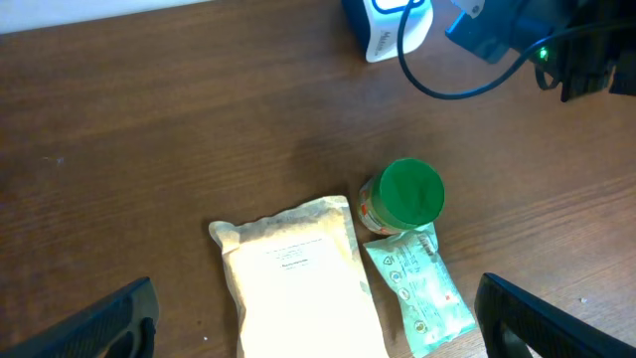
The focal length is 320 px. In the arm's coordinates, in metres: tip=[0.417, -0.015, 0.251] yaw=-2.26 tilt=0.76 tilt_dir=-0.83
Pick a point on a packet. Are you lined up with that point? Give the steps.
Packet: at (294, 269)
Going straight down, the gripper lands at: (285, 282)
Gap right in the image ≈ 0.009 m
Gap up in the image ≈ 0.011 m
Image right, in the arm's axes = (cos(yaw), sin(yaw)) = (cos(-2.26), sin(-2.26)) = (-0.636, -0.772)
Image up, in the arm's axes = (-sin(yaw), cos(yaw)) = (0.772, -0.636)
Move = gap right × image right + gap up × image up = 0.009 × (-0.636, -0.772) + 0.011 × (0.772, -0.636) = (0.003, -0.014) m
Target = tip + move = (0.417, -0.015) + (0.003, -0.014) = (0.420, -0.029) m
Distance to move = √(0.003² + (-0.014)²) = 0.014 m
Lined up (within 0.02 m)? 0.014 < 0.02, so yes
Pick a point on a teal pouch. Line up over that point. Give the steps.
Teal pouch: at (438, 318)
Going straight down, the gripper lands at: (285, 282)
Gap right in the image ≈ 0.154 m
Gap up in the image ≈ -0.034 m
Image right, in the arm's axes = (cos(yaw), sin(yaw)) = (cos(-2.26), sin(-2.26)) = (-0.636, -0.772)
Image up, in the arm's axes = (-sin(yaw), cos(yaw)) = (0.772, -0.636)
Move = gap right × image right + gap up × image up = 0.154 × (-0.636, -0.772) + (-0.034) × (0.772, -0.636) = (-0.124, -0.097) m
Target = tip + move = (0.417, -0.015) + (-0.124, -0.097) = (0.293, -0.112) m
Distance to move = √((-0.124)² + (-0.097)²) = 0.157 m
Lined up before moving (within 0.02 m)? 0.157 ≥ 0.02, so no
